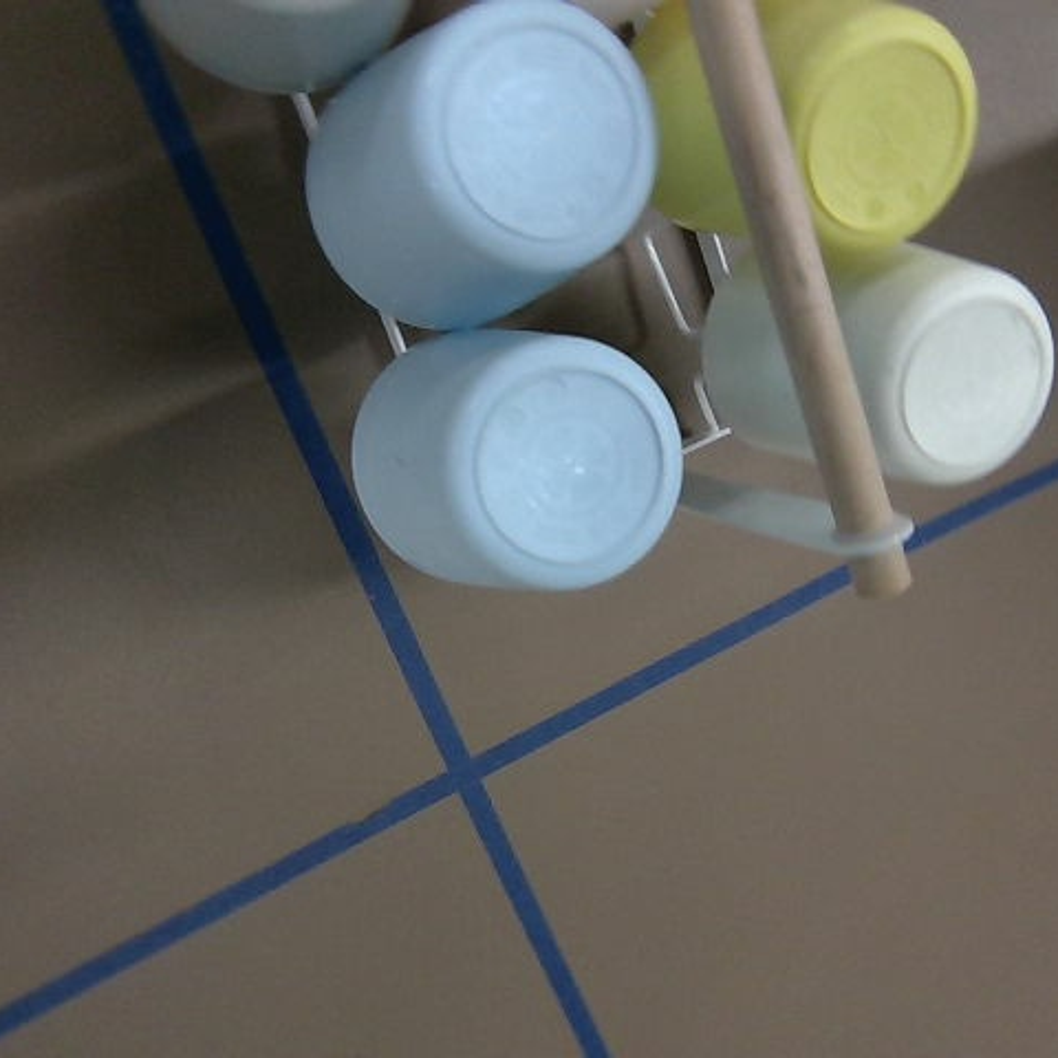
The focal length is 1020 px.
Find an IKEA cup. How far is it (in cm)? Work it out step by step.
Position in the image: (267, 45)
Endpoints: (173, 46), (386, 46)
Apparent size = 386 - 173 = 213 px
Real size ≈ 5.5 cm
Depth = focal length · real size / apparent size = 1020 · 5.5 / 213 = 26.3 cm
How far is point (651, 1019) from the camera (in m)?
0.45
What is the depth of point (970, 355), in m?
0.26
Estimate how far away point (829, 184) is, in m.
0.24
